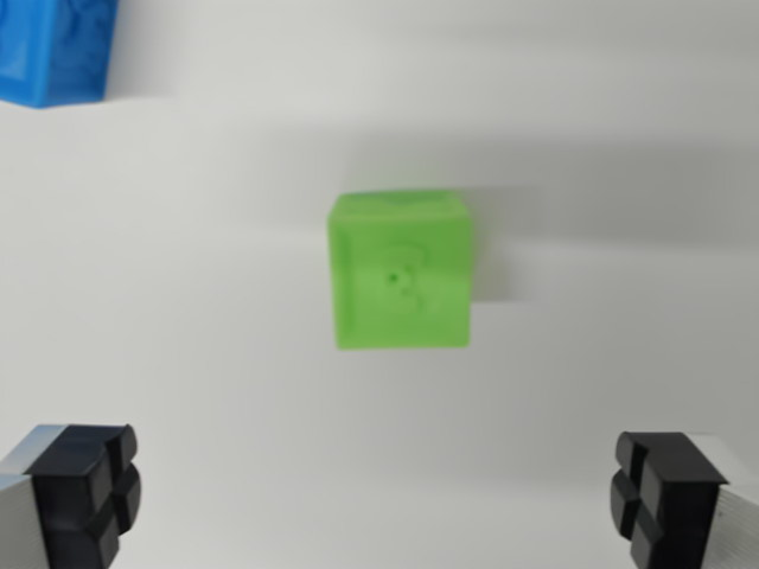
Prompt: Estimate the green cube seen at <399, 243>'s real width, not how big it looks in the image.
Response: 5.3 cm

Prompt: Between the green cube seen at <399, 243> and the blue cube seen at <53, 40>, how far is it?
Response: 14.0 cm

